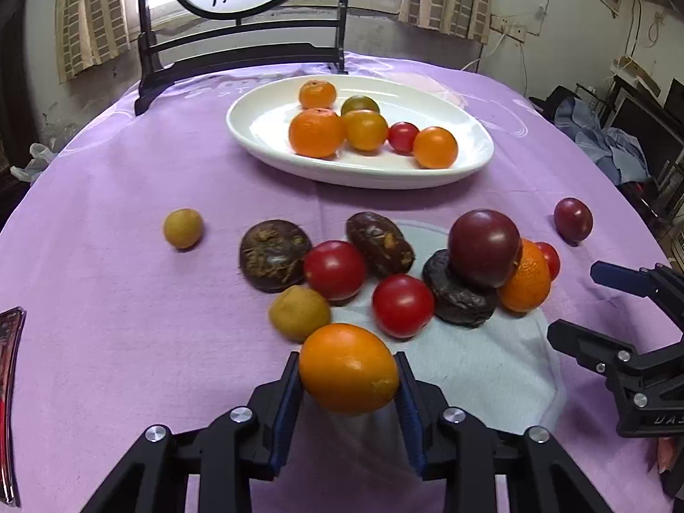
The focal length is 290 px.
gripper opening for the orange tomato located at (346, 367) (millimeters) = 36
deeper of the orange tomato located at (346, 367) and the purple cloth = purple cloth
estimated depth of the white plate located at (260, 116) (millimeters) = 251
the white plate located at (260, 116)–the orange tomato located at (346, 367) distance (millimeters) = 272
